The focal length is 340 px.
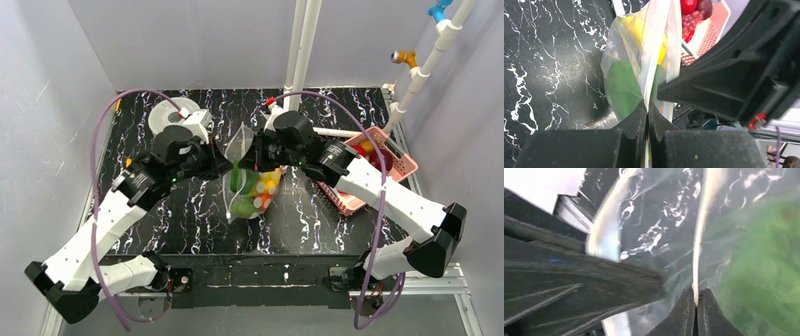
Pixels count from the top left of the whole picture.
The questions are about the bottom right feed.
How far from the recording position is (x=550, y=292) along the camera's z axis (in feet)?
0.485

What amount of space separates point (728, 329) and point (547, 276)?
82mm

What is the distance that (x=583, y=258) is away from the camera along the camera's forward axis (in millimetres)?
143

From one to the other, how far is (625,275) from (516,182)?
60.4 centimetres

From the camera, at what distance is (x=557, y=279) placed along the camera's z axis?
0.144 metres

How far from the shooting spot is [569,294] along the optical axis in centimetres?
15.2

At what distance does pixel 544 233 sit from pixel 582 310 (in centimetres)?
3.9

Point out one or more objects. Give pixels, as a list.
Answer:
- zipper (703, 213)

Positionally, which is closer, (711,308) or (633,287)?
(711,308)

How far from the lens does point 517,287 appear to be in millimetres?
147

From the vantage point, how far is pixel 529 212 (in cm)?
14.8

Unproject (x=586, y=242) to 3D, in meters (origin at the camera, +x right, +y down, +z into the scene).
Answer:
(-0.028, -0.004, 0.150)

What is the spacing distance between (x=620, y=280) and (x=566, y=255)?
0.024 m

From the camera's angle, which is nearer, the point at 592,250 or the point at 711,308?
the point at 711,308

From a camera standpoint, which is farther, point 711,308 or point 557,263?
point 557,263

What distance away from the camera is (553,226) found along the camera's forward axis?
0.485 ft

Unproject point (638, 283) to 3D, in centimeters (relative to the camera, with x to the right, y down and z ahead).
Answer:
(-0.6, 1.4, 15.0)

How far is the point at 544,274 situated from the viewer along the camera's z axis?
142 mm
